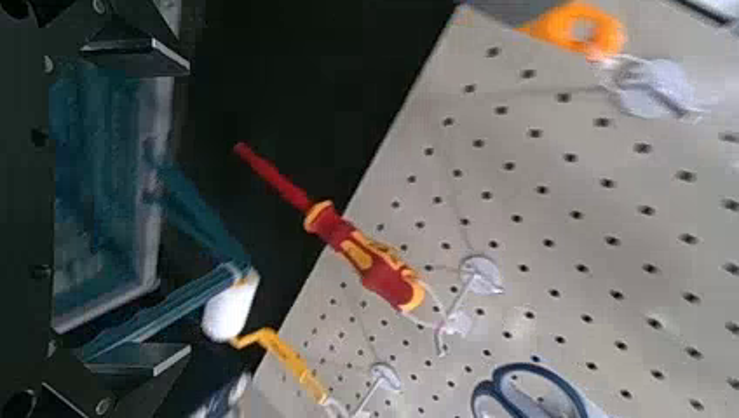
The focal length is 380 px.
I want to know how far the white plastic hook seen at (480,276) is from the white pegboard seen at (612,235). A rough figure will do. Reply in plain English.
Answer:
10 cm or so.
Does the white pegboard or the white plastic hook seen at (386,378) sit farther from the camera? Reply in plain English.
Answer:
The white plastic hook, I'd say.
